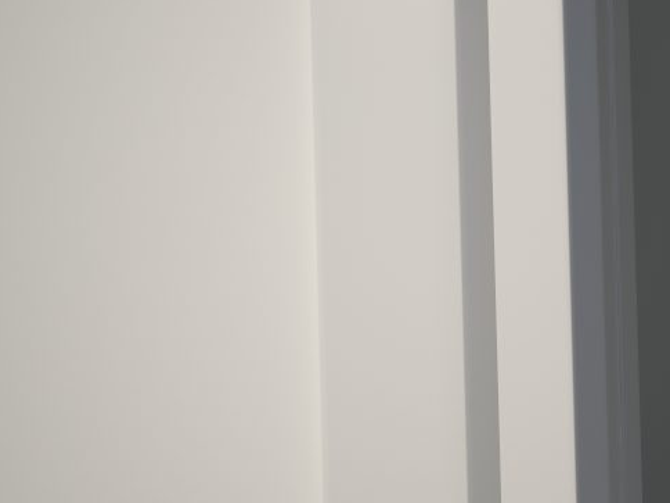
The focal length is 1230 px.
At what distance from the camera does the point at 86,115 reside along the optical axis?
36 centimetres

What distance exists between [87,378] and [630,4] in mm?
339

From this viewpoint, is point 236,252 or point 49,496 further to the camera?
point 49,496

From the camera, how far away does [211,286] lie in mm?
331

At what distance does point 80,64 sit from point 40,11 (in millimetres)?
23

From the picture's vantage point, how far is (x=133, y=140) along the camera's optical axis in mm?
348

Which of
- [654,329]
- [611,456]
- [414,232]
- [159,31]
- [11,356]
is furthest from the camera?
[654,329]

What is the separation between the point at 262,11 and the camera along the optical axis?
0.32m

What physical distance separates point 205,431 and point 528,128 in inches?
4.8

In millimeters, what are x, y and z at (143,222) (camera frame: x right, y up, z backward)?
(-53, 8, -346)

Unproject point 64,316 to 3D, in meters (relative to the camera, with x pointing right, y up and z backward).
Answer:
(-0.08, -0.02, -0.36)

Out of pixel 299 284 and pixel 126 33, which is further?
pixel 126 33

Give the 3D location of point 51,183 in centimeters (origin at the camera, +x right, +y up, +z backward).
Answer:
(-8, 2, -37)

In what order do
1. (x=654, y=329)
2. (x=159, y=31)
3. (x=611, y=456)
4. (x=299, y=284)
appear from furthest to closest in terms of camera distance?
(x=654, y=329)
(x=159, y=31)
(x=299, y=284)
(x=611, y=456)

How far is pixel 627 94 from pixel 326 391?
102 millimetres

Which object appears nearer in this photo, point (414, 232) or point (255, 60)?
point (414, 232)

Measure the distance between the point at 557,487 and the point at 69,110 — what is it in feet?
0.60

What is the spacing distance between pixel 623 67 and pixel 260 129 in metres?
0.10

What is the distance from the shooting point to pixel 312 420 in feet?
1.02

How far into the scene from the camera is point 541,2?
27cm

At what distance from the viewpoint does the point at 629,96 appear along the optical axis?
0.29 meters

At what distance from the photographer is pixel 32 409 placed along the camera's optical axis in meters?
0.37

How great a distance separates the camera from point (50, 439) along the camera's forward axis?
364 mm
